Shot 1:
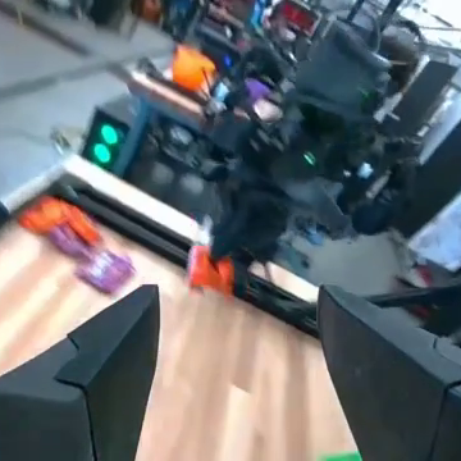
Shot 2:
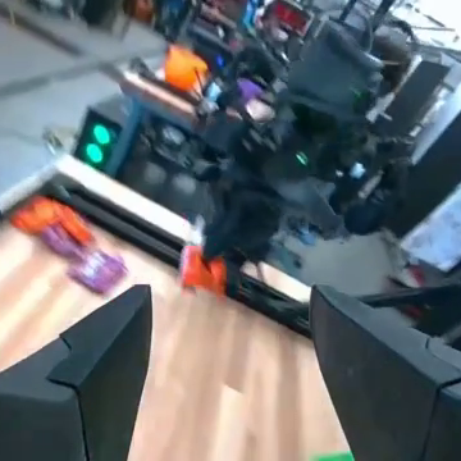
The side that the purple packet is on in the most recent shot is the left.
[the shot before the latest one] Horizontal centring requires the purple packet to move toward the right.
